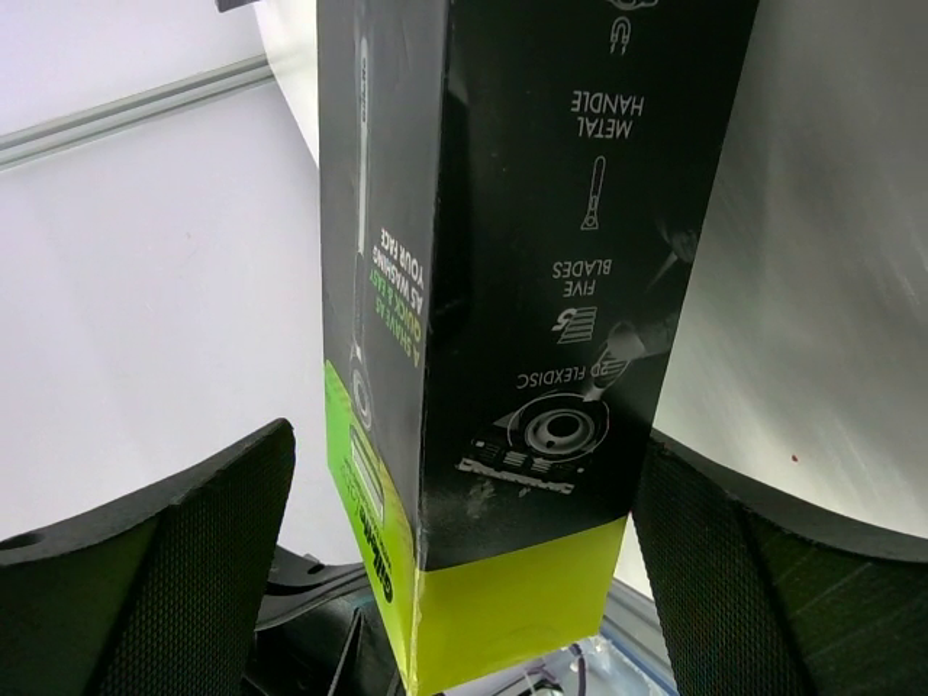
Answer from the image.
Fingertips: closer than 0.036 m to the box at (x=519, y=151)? No.
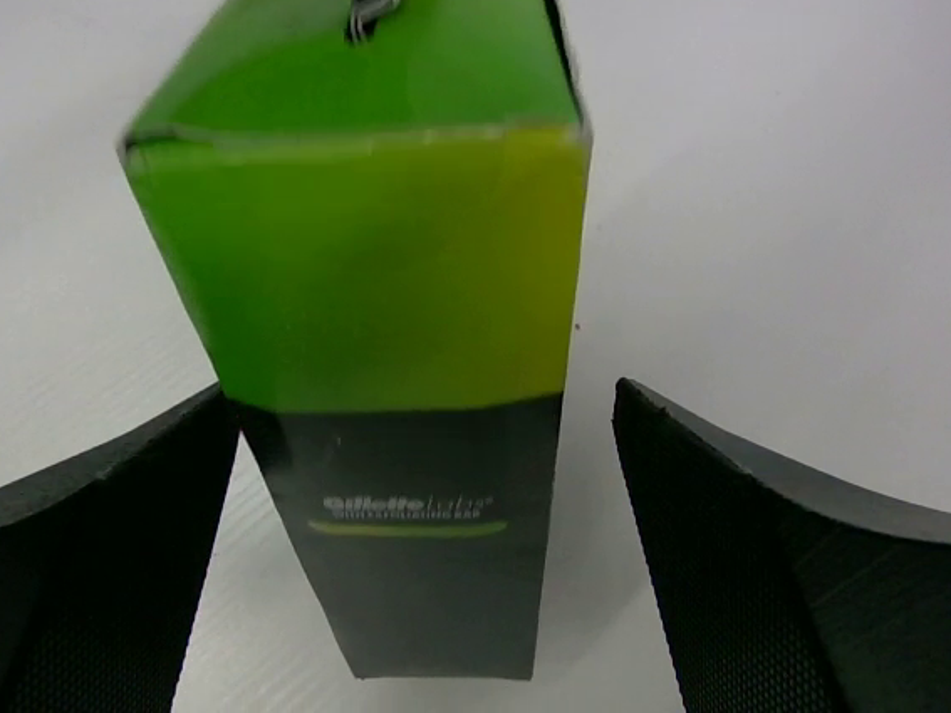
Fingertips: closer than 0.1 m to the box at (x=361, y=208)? Yes.
